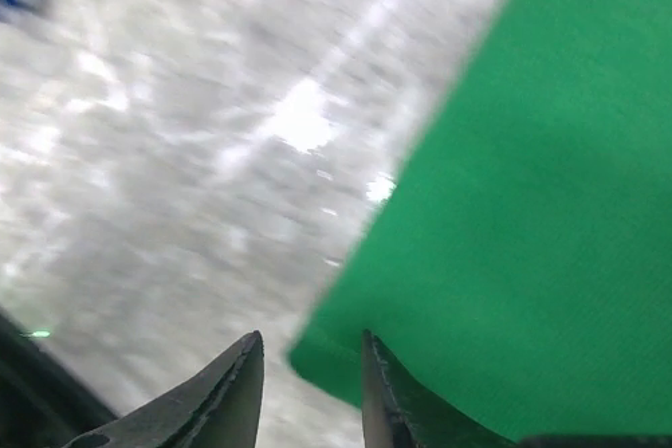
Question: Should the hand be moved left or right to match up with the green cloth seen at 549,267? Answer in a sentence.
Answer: The lateral correction needed for the green cloth seen at 549,267 is to the right.

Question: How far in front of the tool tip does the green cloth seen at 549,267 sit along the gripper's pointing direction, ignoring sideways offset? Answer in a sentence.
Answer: In the gripper's forward direction, the gap from the tips to the green cloth seen at 549,267 measures 0.6 centimeters.

